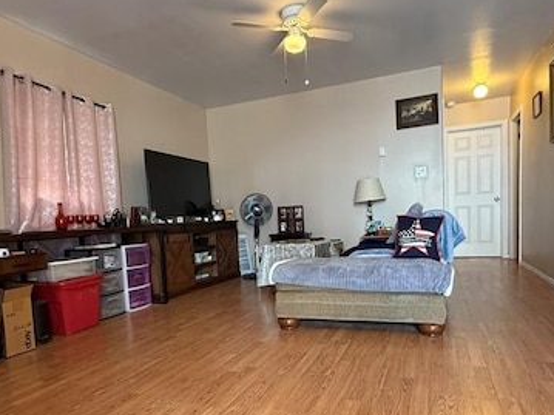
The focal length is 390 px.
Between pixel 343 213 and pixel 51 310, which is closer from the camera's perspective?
pixel 51 310

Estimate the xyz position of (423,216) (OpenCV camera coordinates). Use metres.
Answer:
(1.15, 0.10, 3.15)

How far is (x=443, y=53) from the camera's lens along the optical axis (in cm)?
461

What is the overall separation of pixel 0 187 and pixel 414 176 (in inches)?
174

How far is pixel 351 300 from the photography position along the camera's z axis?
2.75 metres

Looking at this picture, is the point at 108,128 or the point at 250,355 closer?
the point at 250,355

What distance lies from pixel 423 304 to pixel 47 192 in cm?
322

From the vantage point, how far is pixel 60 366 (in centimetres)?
225

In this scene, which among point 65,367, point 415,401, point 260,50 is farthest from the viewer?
point 260,50

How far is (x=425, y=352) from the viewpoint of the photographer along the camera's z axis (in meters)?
2.27

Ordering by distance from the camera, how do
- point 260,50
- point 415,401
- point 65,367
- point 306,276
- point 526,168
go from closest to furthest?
point 415,401 → point 65,367 → point 306,276 → point 260,50 → point 526,168

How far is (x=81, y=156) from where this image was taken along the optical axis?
150 inches

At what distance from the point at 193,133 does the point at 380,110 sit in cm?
258

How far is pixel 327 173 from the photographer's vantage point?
551 centimetres

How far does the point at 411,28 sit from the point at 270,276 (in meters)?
2.73

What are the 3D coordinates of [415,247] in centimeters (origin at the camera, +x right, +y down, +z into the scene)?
(101, 32, 290)

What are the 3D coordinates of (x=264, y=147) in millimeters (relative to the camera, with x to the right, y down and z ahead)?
(-187, -824, 5839)

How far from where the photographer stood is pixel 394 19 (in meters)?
3.74

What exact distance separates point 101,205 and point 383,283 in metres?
2.91

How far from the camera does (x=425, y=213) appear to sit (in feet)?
10.8

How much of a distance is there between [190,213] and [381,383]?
358cm

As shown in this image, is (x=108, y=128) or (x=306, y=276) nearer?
(x=306, y=276)

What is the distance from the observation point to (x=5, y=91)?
10.5 ft
